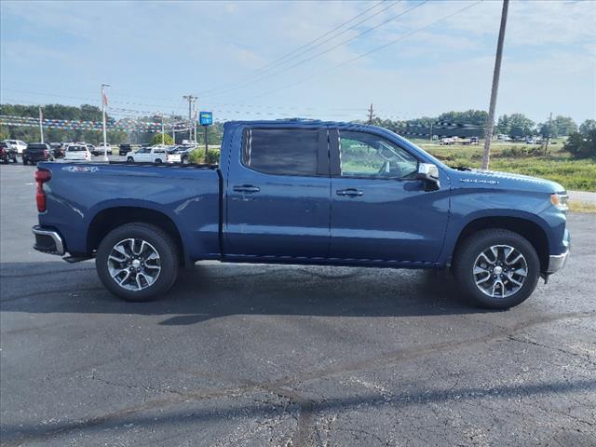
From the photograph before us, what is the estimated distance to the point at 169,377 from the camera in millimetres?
3344

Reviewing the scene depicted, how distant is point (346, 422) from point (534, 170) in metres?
28.9

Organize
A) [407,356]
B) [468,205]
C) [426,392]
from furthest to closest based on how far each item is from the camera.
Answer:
[468,205] > [407,356] > [426,392]

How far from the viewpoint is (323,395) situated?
3.07m

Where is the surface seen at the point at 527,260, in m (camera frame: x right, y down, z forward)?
(2.32, 0.37, 4.65)

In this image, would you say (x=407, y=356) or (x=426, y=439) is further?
(x=407, y=356)

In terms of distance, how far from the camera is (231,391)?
314 cm

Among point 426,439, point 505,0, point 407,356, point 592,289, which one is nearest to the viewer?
point 426,439

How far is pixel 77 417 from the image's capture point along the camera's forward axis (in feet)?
9.41

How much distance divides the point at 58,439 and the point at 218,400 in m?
0.94

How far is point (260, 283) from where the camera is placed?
18.6 feet

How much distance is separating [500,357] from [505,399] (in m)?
0.69

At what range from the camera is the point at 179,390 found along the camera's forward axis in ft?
10.4

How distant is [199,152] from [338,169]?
3666 centimetres

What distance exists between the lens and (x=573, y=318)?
4.56 meters

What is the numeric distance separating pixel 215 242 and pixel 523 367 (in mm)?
3043

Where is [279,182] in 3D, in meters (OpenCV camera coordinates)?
(-0.19, -0.42, 4.69)

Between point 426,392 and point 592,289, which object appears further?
point 592,289

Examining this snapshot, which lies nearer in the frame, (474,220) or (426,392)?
(426,392)

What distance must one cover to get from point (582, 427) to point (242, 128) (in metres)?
3.85

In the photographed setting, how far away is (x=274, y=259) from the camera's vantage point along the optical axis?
4918 mm

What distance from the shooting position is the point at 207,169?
4938 mm

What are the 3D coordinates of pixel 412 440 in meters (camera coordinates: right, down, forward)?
(0.64, 1.22, 2.59)
